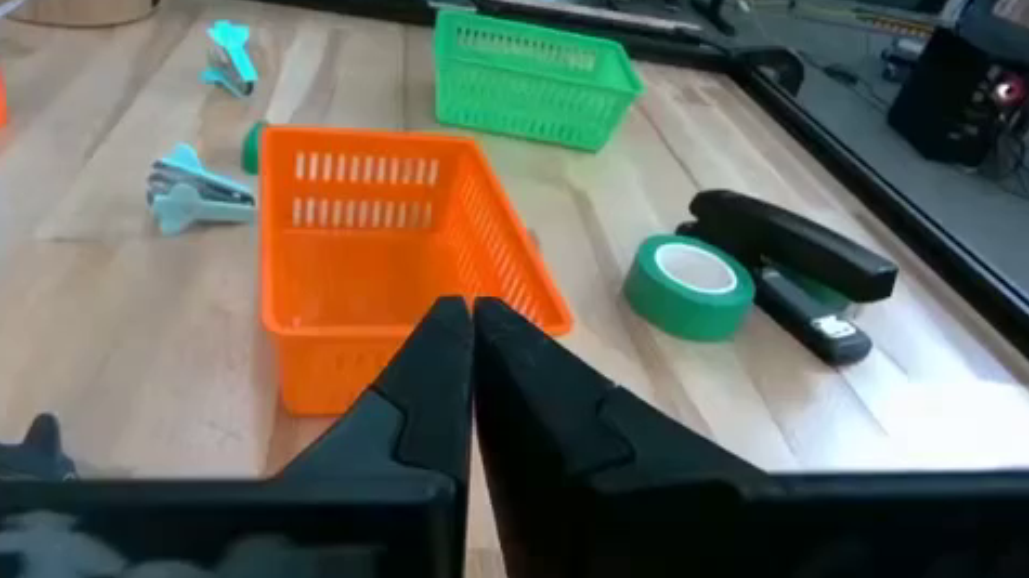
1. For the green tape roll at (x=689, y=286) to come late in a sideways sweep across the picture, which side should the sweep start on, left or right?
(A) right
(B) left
(B) left
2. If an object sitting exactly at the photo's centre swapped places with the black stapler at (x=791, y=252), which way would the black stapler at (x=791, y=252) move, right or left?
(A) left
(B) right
(A) left
